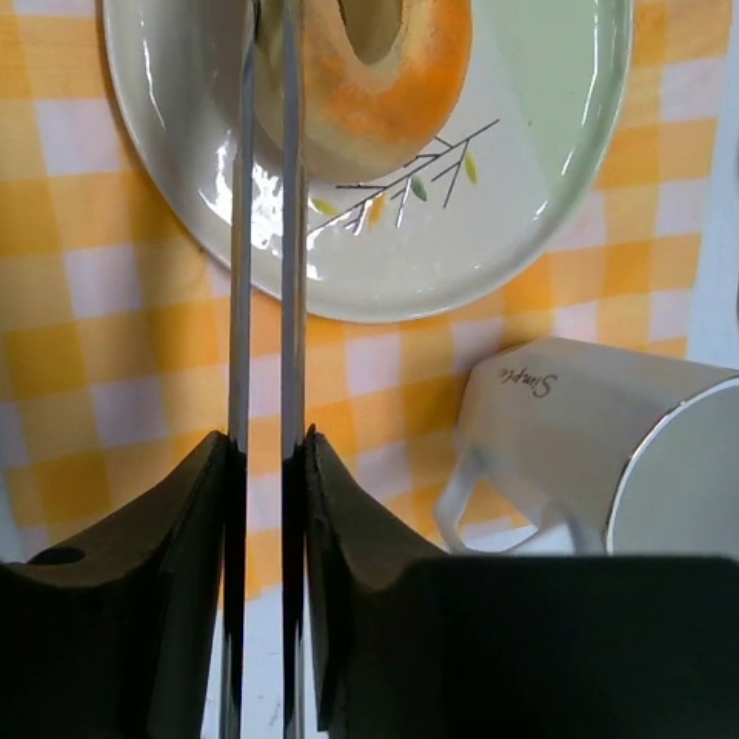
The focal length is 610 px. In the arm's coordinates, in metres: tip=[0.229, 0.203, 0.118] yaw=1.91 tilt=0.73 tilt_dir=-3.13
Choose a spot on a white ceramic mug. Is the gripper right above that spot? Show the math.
White ceramic mug: at (570, 445)
Going straight down, the gripper lands at: (267, 445)
Error right in the image ~ 0.107 m
Error up in the image ~ -0.015 m
Image right, in the arm's axes = (cos(yaw), sin(yaw)) = (cos(1.91), sin(1.91)) = (-0.333, 0.943)
Image up, in the arm's axes = (-sin(yaw), cos(yaw)) = (-0.943, -0.333)
Move = error right * image right + error up * image up = 0.107 * (-0.333, 0.943) + (-0.015) * (-0.943, -0.333) = (-0.021, 0.106) m
New position = tip + move = (0.229, 0.203) + (-0.021, 0.106) = (0.208, 0.309) m
Length of the move = sqrt((-0.021)**2 + 0.106**2) = 0.108 m
Lined up (within 0.02 m)? 0.108 >= 0.02, so no
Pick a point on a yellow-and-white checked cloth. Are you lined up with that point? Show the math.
Yellow-and-white checked cloth: at (62, 308)
Going straight down, the gripper lands at: (267, 445)
Error right in the image ~ -0.053 m
Error up in the image ~ 0.026 m
Image right, in the arm's axes = (cos(yaw), sin(yaw)) = (cos(1.91), sin(1.91)) = (-0.333, 0.943)
Image up, in the arm's axes = (-sin(yaw), cos(yaw)) = (-0.943, -0.333)
Move = error right * image right + error up * image up = -0.053 * (-0.333, 0.943) + 0.026 * (-0.943, -0.333) = (-0.007, -0.059) m
New position = tip + move = (0.229, 0.203) + (-0.007, -0.059) = (0.222, 0.144) m
Length of the move = sqrt((-0.007)**2 + (-0.059)**2) = 0.059 m
Lined up (within 0.02 m)? 0.059 >= 0.02, so no
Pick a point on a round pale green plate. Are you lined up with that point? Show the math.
Round pale green plate: at (539, 200)
Going straight down, the gripper lands at: (267, 445)
Error right in the image ~ 0.144 m
Error up in the image ~ 0.070 m
Image right, in the arm's axes = (cos(yaw), sin(yaw)) = (cos(1.91), sin(1.91)) = (-0.333, 0.943)
Image up, in the arm's axes = (-sin(yaw), cos(yaw)) = (-0.943, -0.333)
Move = error right * image right + error up * image up = 0.144 * (-0.333, 0.943) + 0.070 * (-0.943, -0.333) = (-0.114, 0.112) m
New position = tip + move = (0.229, 0.203) + (-0.114, 0.112) = (0.115, 0.315) m
Length of the move = sqrt((-0.114)**2 + 0.112**2) = 0.160 m
Lined up (within 0.02 m)? 0.160 >= 0.02, so no
